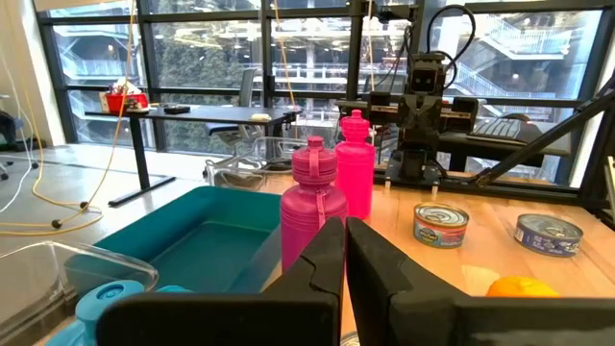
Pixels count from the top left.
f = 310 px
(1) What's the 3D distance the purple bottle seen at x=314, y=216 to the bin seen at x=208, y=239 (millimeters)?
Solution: Around 264 millimeters, point to point.
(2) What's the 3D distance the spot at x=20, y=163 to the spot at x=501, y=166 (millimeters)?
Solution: Around 4836 millimeters, point to point.
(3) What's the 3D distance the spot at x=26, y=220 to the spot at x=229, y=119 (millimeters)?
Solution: Around 1838 millimeters, point to point.
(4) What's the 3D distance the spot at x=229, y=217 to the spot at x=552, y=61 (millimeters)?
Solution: Around 3417 millimeters, point to point.
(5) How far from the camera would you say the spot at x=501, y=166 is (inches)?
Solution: It's roughly 26.5 inches from the lens.
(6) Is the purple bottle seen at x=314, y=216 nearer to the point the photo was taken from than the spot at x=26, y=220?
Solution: yes
